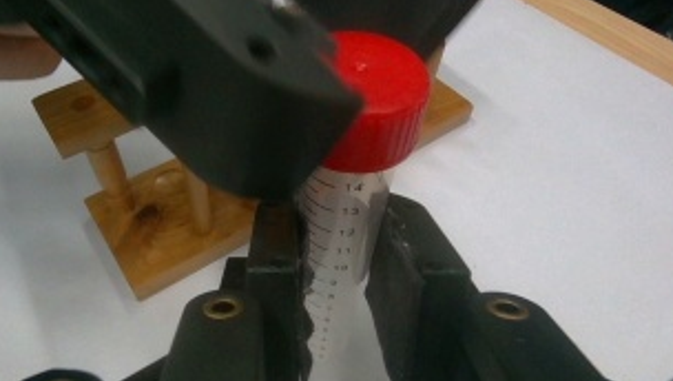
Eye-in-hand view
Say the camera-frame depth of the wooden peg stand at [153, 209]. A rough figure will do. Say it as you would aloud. two hundred forty-nine millimetres
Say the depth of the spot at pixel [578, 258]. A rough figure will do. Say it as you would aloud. two hundred seventy millimetres
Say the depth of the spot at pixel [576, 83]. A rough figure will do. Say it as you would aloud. three hundred seventy-eight millimetres
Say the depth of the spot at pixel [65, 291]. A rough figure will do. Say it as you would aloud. two hundred twenty-nine millimetres
